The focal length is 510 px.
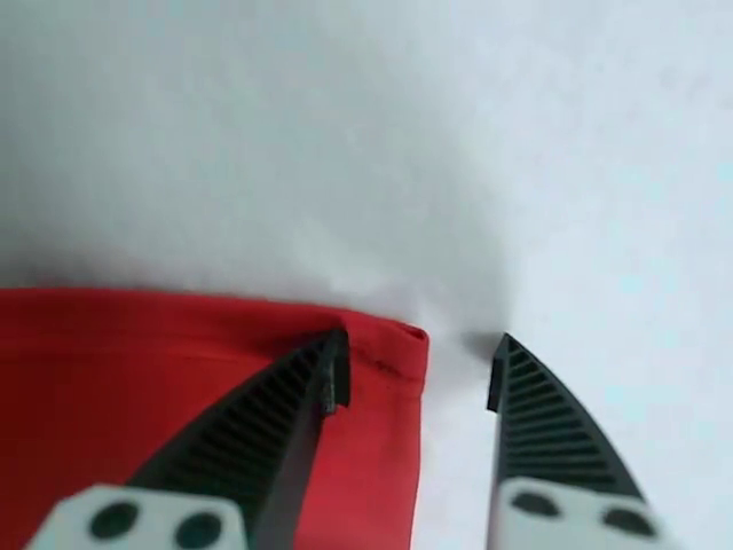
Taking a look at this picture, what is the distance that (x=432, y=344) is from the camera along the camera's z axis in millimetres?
136

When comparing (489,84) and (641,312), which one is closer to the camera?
(489,84)

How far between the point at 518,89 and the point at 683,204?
0.153ft

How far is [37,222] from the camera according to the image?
0.13 meters

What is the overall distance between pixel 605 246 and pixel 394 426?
0.07 meters

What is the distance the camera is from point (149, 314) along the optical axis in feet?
0.44

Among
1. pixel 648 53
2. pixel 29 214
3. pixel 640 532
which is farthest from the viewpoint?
pixel 29 214

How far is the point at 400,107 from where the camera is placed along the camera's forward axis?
0.11 metres

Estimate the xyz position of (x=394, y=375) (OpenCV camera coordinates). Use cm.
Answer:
(0.4, 2.7, 13.7)

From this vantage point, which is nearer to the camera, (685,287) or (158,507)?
(158,507)

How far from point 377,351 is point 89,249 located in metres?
0.08

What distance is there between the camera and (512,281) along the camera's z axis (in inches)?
4.89

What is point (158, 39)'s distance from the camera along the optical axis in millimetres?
107

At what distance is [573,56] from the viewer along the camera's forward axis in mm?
104

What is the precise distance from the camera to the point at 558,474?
0.281ft

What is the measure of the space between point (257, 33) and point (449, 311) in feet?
0.25

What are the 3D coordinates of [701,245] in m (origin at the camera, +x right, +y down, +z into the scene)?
(0.075, -0.007, 0.121)

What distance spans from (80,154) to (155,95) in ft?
0.08

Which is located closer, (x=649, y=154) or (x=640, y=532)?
(x=640, y=532)

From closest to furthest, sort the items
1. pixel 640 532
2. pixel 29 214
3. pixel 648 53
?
pixel 640 532
pixel 648 53
pixel 29 214

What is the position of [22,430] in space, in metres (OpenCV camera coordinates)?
(-0.103, 0.045, 0.149)

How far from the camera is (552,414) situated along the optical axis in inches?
3.92

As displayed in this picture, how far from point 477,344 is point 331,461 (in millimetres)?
56
